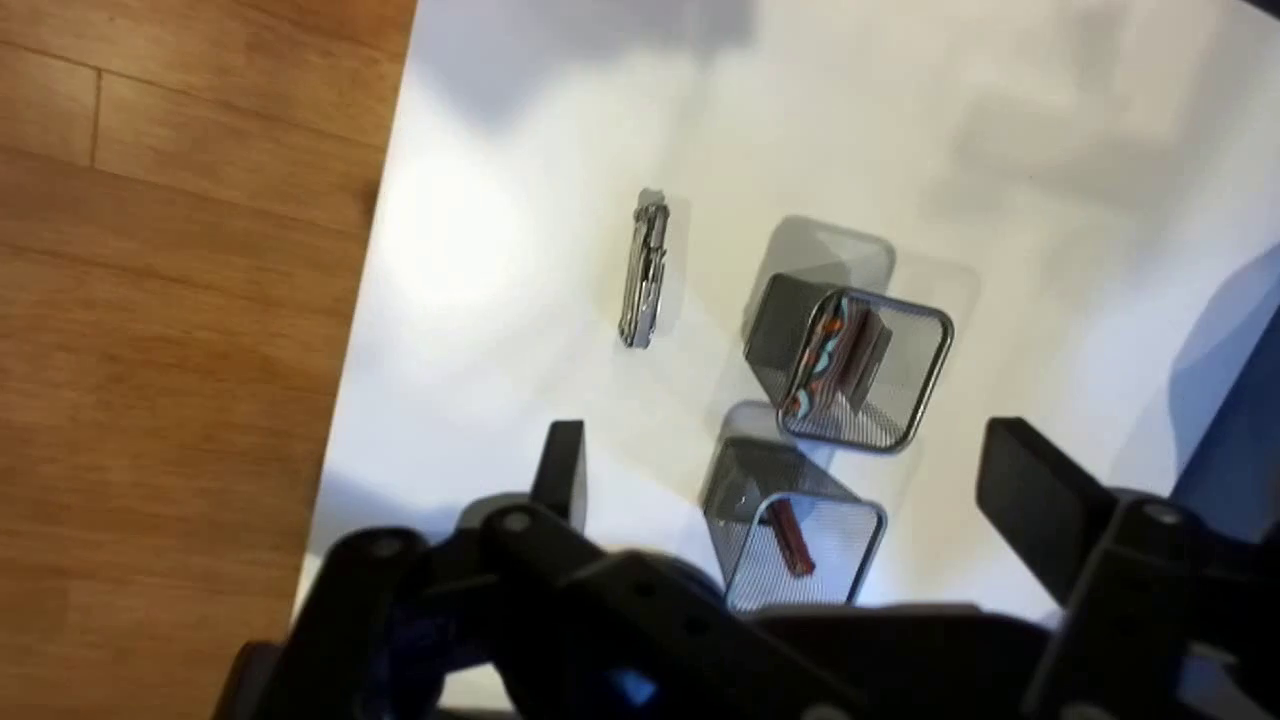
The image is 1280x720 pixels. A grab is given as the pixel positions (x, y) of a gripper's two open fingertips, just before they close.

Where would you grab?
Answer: [[614, 267], [669, 272]]

